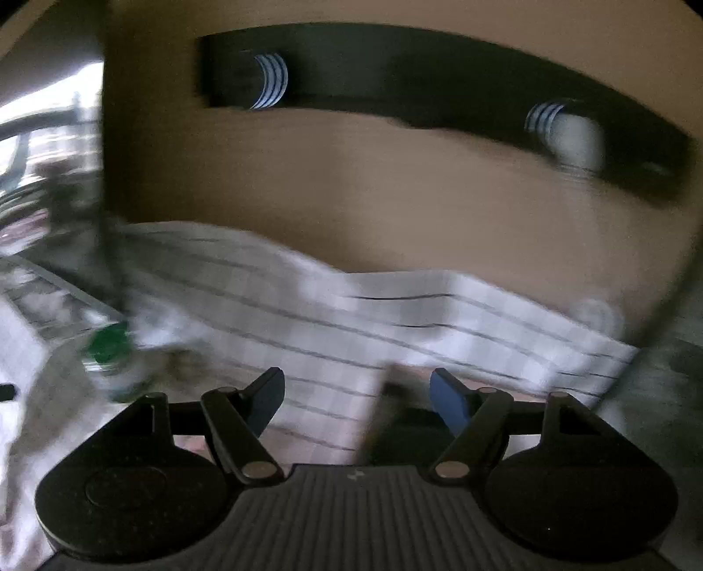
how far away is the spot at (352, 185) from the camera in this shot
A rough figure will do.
298mm
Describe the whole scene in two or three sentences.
The photo is blurry and looks past a black gripper at a white cloth with a dark grid pattern. A small container with a green top stands on the left, and a brownish box-like object with a dark interior is near the lower middle. Behind them is a large brown surface with a long black strip across it, and a bright area shows at the upper left.
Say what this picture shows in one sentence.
A black gripper is seen over a white cloth with dark grid lines, with a small green-topped container on the left and a large brown surface behind.
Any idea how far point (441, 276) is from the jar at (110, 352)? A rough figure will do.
367mm
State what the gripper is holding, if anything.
Nothing visible
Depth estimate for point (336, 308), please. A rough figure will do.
352mm
